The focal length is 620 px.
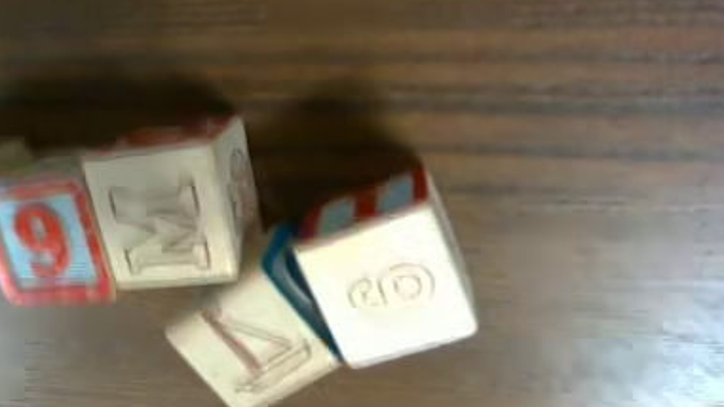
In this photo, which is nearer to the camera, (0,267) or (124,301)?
(0,267)

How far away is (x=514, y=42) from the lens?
14.2cm

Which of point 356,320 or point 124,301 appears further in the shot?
point 124,301

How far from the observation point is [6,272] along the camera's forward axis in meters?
0.13

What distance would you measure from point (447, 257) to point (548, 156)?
0.04 meters

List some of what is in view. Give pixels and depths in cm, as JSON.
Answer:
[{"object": "round-marked block", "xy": [386, 284], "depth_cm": 12.8}, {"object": "tilted block", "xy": [251, 348], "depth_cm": 13.6}]

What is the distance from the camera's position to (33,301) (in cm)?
13.5

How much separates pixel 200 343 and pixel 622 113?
106mm

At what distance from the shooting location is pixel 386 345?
0.13 m

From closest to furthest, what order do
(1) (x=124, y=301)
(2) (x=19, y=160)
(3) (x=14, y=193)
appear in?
(3) (x=14, y=193) < (2) (x=19, y=160) < (1) (x=124, y=301)

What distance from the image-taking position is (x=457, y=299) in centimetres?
12.9

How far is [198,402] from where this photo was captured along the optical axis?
0.588 feet

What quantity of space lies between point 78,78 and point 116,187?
41 millimetres

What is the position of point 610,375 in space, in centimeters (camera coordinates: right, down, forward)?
(6.3, 4.5, 16.7)

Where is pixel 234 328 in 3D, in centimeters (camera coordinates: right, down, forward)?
(-2.9, 2.8, 13.5)

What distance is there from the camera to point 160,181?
124mm

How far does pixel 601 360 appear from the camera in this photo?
166 mm
